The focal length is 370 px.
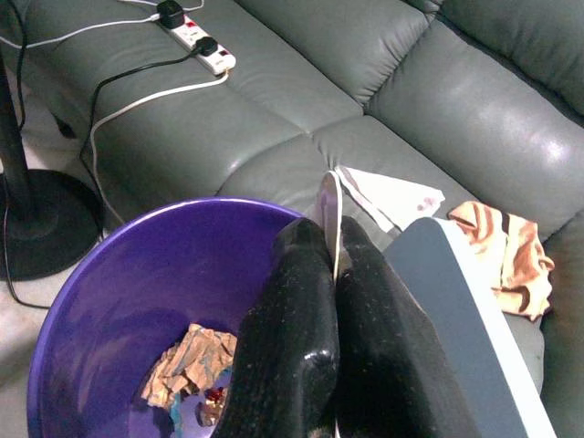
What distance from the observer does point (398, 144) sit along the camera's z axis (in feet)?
2.851

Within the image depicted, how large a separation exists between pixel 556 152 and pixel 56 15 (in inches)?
40.88

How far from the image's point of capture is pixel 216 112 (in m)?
0.673

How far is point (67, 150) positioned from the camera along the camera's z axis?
1003 mm

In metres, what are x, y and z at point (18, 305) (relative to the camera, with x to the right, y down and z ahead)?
(-0.559, 0.189, 0.755)

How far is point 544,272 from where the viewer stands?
0.648 metres

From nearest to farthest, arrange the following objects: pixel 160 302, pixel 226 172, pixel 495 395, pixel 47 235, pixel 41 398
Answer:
pixel 41 398
pixel 495 395
pixel 160 302
pixel 226 172
pixel 47 235

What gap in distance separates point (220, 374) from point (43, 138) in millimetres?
873

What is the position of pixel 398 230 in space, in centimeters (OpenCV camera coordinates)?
(19.5, 3.3, 68.5)

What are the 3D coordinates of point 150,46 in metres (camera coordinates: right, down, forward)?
(-0.276, -0.322, 0.719)

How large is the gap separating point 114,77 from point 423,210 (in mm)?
624

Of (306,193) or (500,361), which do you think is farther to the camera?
(306,193)

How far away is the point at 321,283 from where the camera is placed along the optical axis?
0.064 m

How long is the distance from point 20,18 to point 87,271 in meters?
0.711

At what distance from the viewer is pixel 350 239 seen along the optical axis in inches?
3.01

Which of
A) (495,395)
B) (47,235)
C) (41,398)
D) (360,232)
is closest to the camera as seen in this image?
(360,232)

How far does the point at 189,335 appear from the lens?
19.20 inches

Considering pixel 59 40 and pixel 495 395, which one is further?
pixel 59 40

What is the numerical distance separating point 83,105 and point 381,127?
64.4cm

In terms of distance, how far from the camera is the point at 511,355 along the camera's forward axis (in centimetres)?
29.3

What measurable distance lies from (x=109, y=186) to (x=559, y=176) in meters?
0.986

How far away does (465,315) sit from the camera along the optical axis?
1.050ft

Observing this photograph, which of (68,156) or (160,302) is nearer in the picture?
(160,302)
